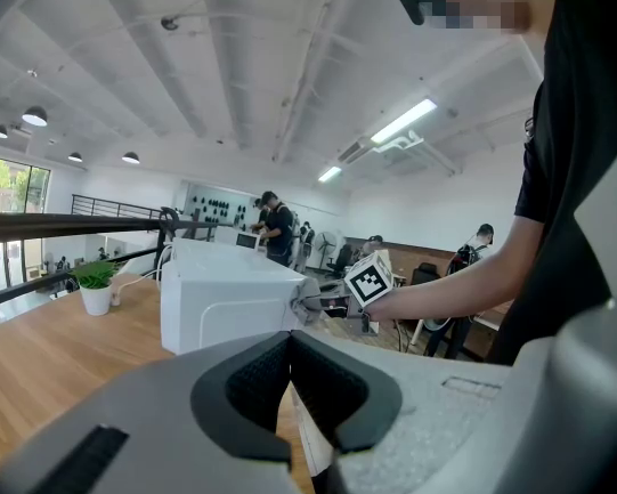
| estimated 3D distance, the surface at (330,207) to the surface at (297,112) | 327.2 cm. |
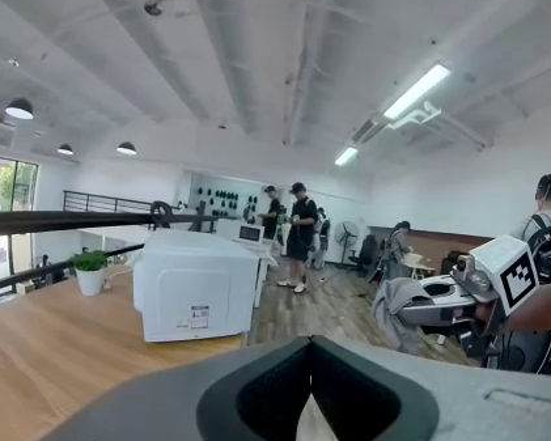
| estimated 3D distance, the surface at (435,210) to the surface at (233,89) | 449.0 cm. |
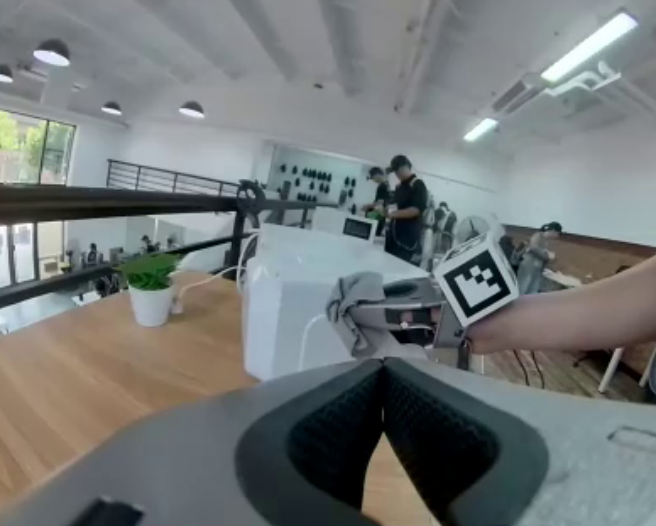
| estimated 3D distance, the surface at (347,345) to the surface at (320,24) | 444.2 cm. |
